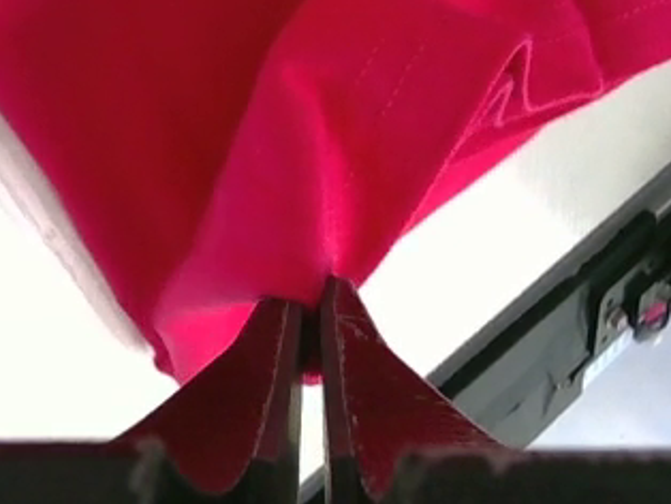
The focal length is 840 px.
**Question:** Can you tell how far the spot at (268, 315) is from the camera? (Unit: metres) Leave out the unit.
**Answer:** 0.12

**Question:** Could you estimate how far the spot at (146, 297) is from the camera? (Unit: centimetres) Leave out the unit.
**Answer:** 24

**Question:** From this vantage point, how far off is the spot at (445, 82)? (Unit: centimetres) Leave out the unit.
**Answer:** 15

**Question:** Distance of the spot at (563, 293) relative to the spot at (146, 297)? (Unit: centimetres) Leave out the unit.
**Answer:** 30

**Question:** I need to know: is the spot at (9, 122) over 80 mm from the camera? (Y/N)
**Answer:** Y

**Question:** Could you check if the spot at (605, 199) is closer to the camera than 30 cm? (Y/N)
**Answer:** N

